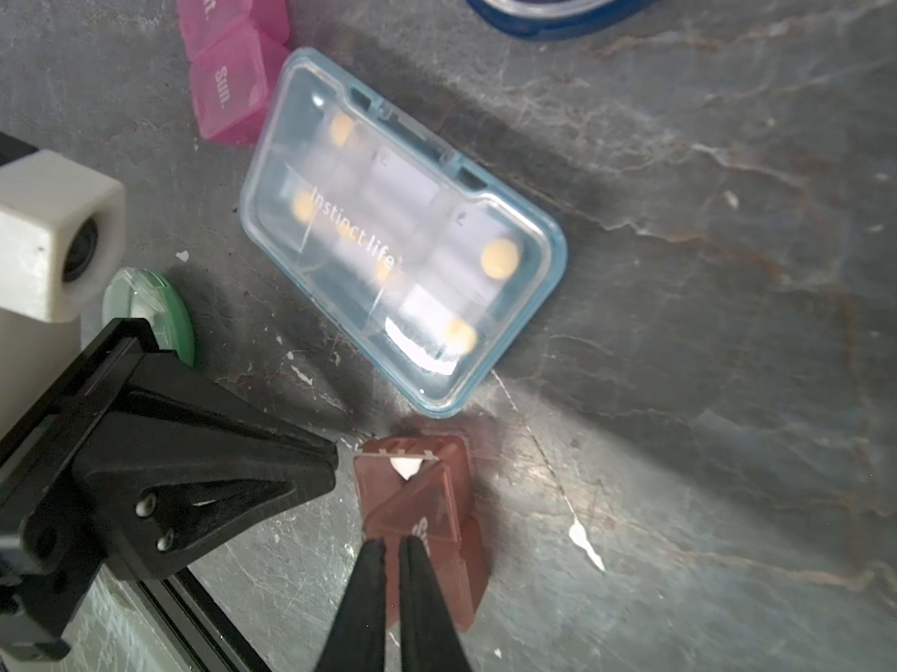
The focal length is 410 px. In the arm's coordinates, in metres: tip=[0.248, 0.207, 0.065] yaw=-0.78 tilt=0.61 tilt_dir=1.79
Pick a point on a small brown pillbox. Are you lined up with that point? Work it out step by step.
Small brown pillbox: at (418, 491)
Spot straight below the gripper: (466, 470)
Error right in the image ≈ -0.013 m
Error up in the image ≈ -0.007 m
Image right, in the arm's axes = (cos(yaw), sin(yaw)) = (cos(-0.78), sin(-0.78)) = (0.711, -0.703)
Image up, in the arm's axes = (-sin(yaw), cos(yaw)) = (0.703, 0.711)
Move = error right * image right + error up * image up = -0.013 * (0.711, -0.703) + (-0.007) * (0.703, 0.711) = (-0.014, 0.004) m
Goal = tip + move = (0.248, 0.207) + (-0.014, 0.004) = (0.234, 0.211) m
Distance to move = sqrt((-0.014)^2 + 0.004^2) = 0.015 m
Lined up (within 0.02 m)? 0.015 < 0.02, so yes
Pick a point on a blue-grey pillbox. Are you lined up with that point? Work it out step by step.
Blue-grey pillbox: at (400, 258)
Spot straight below the gripper: (466, 470)
Error right in the image ≈ -0.027 m
Error up in the image ≈ 0.064 m
Image right, in the arm's axes = (cos(yaw), sin(yaw)) = (cos(-0.78), sin(-0.78)) = (0.711, -0.703)
Image up, in the arm's axes = (-sin(yaw), cos(yaw)) = (0.703, 0.711)
Move = error right * image right + error up * image up = -0.027 * (0.711, -0.703) + 0.064 * (0.703, 0.711) = (0.026, 0.064) m
Goal = tip + move = (0.248, 0.207) + (0.026, 0.064) = (0.274, 0.271) m
Distance to move = sqrt(0.026^2 + 0.064^2) = 0.069 m
Lined up (within 0.02 m)? 0.069 >= 0.02, so no
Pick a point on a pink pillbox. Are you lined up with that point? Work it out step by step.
Pink pillbox: at (230, 56)
Spot straight below the gripper: (466, 470)
Error right in the image ≈ -0.091 m
Error up in the image ≈ 0.133 m
Image right, in the arm's axes = (cos(yaw), sin(yaw)) = (cos(-0.78), sin(-0.78)) = (0.711, -0.703)
Image up, in the arm's axes = (-sin(yaw), cos(yaw)) = (0.703, 0.711)
Move = error right * image right + error up * image up = -0.091 * (0.711, -0.703) + 0.133 * (0.703, 0.711) = (0.029, 0.159) m
Goal = tip + move = (0.248, 0.207) + (0.029, 0.159) = (0.277, 0.366) m
Distance to move = sqrt(0.029^2 + 0.159^2) = 0.162 m
Lined up (within 0.02 m)? 0.162 >= 0.02, so no
